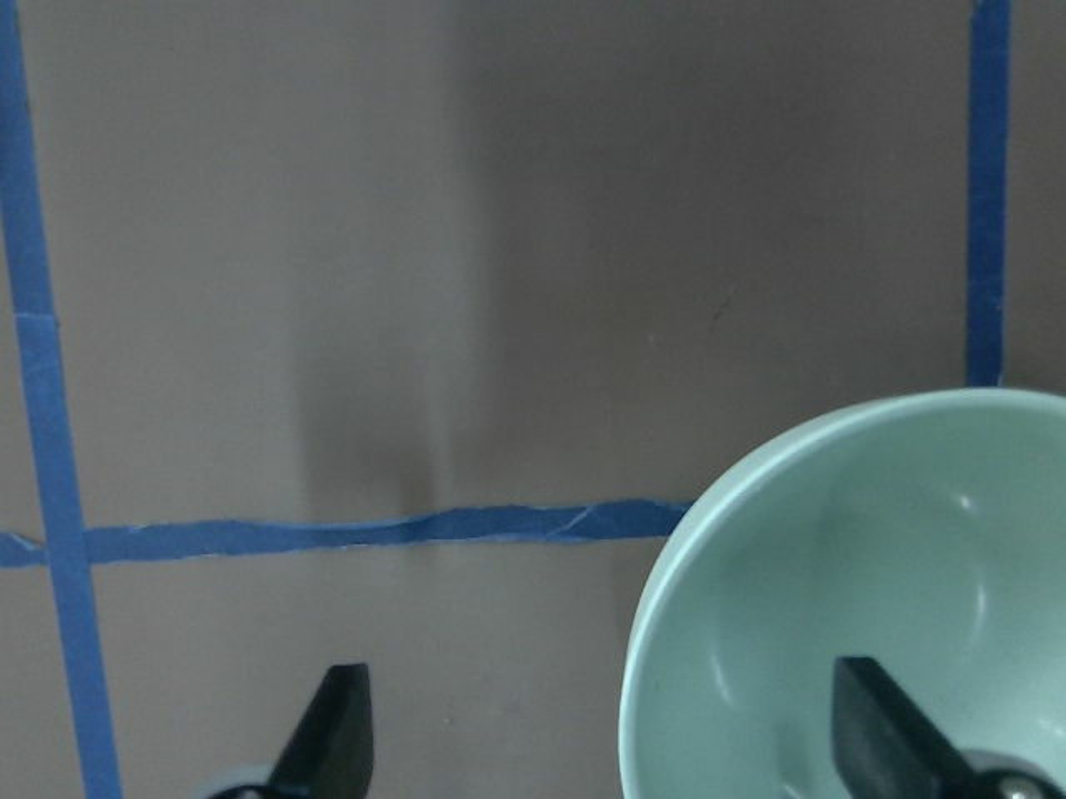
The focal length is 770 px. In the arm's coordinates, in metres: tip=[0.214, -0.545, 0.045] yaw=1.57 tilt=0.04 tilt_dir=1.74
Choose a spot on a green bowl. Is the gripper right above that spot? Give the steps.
Green bowl: pixel (893, 531)
Spot straight below the gripper: (579, 603)
Gap right in the picture ≈ 0.079 m
Gap up in the picture ≈ 0.020 m
Picture right, in the arm's axes = (cos(yaw), sin(yaw)) = (cos(1.57), sin(1.57)) = (0.001, 1.000)
Picture up, in the arm's axes = (-sin(yaw), cos(yaw)) = (-1.000, 0.001)
Move = gap right * picture right + gap up * picture up = 0.079 * (0.001, 1.000) + 0.020 * (-1.000, 0.001) = (-0.020, 0.079) m
Goal = tip + move = (0.214, -0.545) + (-0.020, 0.079) = (0.194, -0.466) m
Length of the move = sqrt((-0.020)^2 + 0.079^2) = 0.081 m
Lined up (within 0.02 m)? 0.081 >= 0.02, so no
